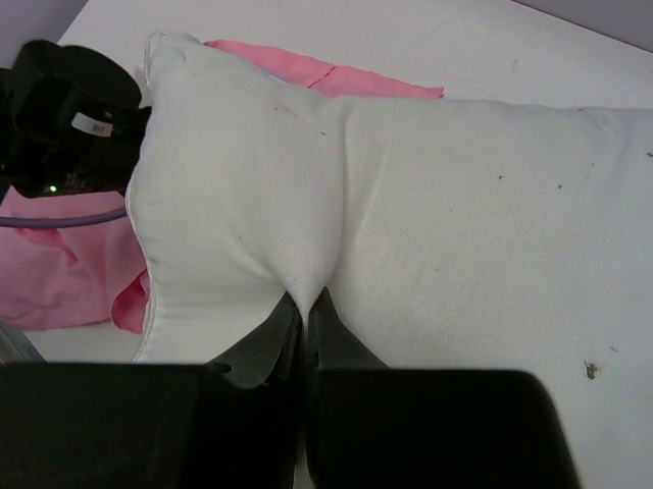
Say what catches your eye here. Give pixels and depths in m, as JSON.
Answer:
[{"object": "white pillow", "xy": [459, 224], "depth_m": 0.188}, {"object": "pillowcase", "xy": [61, 290], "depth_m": 0.511}]

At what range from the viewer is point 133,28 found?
615 millimetres

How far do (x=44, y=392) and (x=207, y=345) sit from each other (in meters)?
0.134

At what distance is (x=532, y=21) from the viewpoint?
443 millimetres

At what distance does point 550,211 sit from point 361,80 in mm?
347

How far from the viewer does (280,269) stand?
0.142 meters

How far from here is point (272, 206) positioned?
15.1 centimetres

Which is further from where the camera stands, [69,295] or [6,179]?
[69,295]

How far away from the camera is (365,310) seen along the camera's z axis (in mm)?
167

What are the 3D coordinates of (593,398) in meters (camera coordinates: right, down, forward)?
(0.120, 0.067, 0.178)

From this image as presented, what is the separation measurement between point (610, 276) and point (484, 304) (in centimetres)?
7.1

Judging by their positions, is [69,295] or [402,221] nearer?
[402,221]

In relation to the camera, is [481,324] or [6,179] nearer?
[481,324]

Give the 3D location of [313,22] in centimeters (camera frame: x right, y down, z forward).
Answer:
(-1.7, -30.1, 52.3)

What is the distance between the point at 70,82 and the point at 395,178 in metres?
0.220

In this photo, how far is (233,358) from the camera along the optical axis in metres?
0.081

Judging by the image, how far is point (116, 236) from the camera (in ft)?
1.568

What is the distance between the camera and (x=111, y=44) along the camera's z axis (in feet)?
2.035
